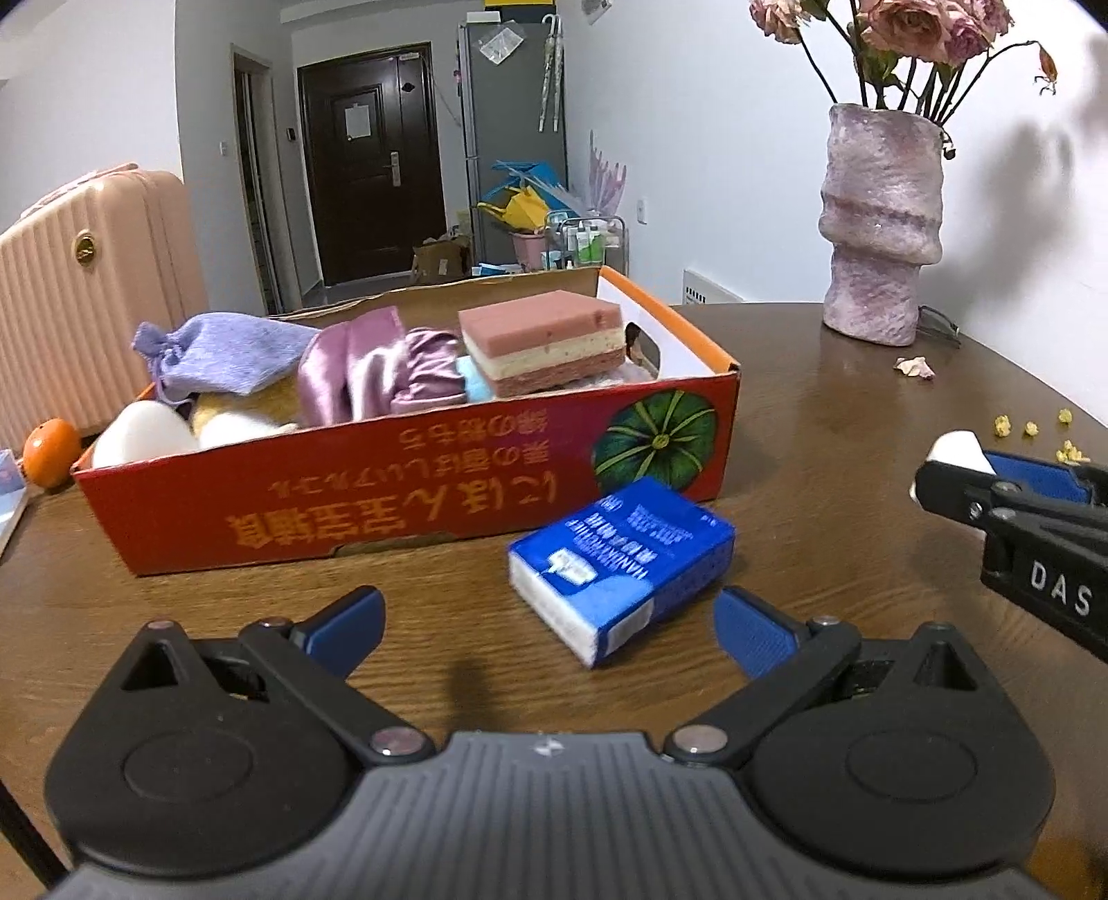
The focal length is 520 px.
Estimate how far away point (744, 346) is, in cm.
43.0
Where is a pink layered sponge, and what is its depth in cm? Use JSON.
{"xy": [539, 340], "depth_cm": 24.2}
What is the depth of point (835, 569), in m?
0.21
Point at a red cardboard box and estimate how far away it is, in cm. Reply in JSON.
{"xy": [415, 485], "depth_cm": 21.3}
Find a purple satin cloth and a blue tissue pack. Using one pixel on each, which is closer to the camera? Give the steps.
Purple satin cloth: pixel (359, 374), depth ≈ 20.7 cm
Blue tissue pack: pixel (624, 561), depth ≈ 18.3 cm
Depths: 18.3 < 20.7
Closer to the camera: blue tissue pack
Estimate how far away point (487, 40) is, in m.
2.08
